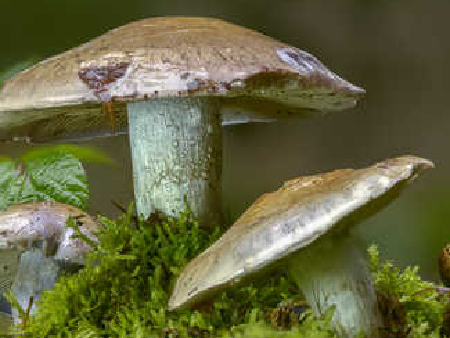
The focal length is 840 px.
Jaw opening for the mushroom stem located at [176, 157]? 24 millimetres
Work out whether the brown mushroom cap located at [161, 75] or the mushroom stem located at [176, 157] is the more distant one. the mushroom stem
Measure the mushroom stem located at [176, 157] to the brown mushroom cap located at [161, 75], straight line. 41 millimetres
